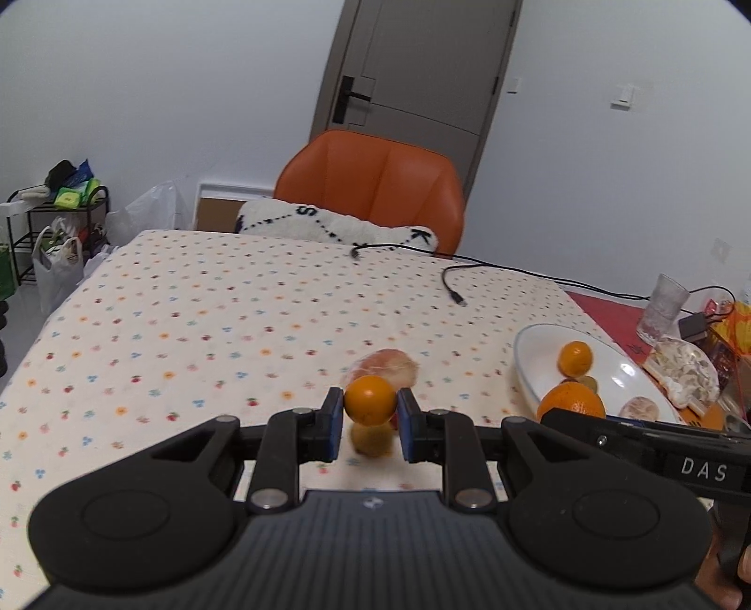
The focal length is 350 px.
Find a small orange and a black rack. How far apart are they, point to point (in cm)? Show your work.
Small orange: at (369, 397), depth: about 14.7 cm
Black rack: at (92, 204), depth: about 117.4 cm
Gap in the image plane: about 140.8 cm
Depth gap = 117.4 - 14.7 = 102.7 cm
Total distance = sqrt(gap in the image plane^2 + depth gap^2) = sqrt(140.8^2 + 102.7^2) = 174.3 cm
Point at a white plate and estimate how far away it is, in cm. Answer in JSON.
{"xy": [538, 344], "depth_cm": 33.3}
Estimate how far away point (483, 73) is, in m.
1.426
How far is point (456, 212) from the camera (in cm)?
80.4
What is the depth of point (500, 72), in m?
1.429
